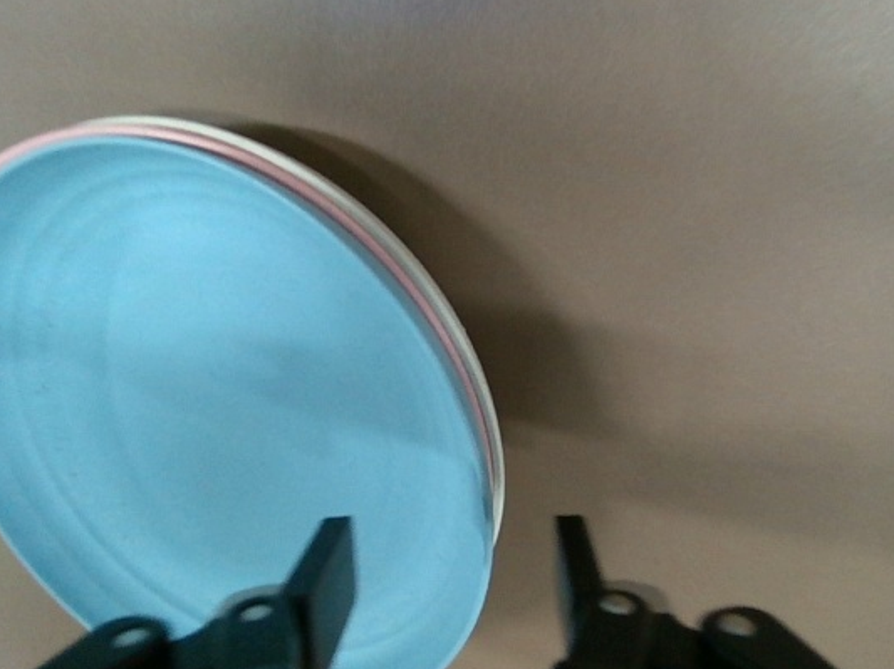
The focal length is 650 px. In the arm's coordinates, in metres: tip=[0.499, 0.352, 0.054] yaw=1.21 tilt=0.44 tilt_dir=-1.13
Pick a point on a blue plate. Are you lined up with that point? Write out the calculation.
Blue plate: at (197, 376)
Spot straight below the gripper: (481, 490)
Gap right in the picture ≈ -0.105 m
Gap up in the picture ≈ 0.012 m
Picture right, in the arm's axes = (cos(yaw), sin(yaw)) = (cos(1.21), sin(1.21)) = (0.353, 0.936)
Picture up, in the arm's axes = (-sin(yaw), cos(yaw)) = (-0.936, 0.353)
Move = gap right × picture right + gap up × picture up = -0.105 × (0.353, 0.936) + 0.012 × (-0.936, 0.353) = (-0.048, -0.094) m
Target = tip + move = (0.499, 0.352) + (-0.048, -0.094) = (0.451, 0.258) m
Length of the move = √((-0.048)² + (-0.094)²) = 0.106 m
Lined up (within 0.02 m)? 0.106 ≥ 0.02, so no
